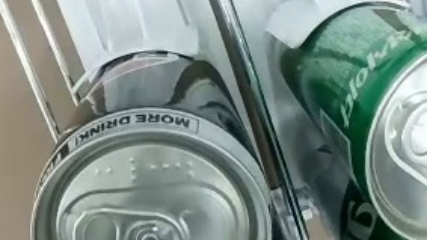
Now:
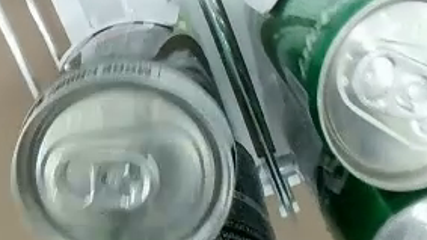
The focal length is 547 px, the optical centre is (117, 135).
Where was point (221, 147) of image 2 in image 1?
[257, 204]
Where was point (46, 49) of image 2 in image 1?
[58, 71]
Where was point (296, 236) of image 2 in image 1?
out of view
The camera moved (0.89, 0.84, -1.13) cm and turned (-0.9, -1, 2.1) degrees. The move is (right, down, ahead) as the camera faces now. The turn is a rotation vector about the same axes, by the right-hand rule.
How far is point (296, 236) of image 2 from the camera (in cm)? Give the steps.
Same point in image 1: out of view, so can't triangulate
Depth ≈ 29.6 cm
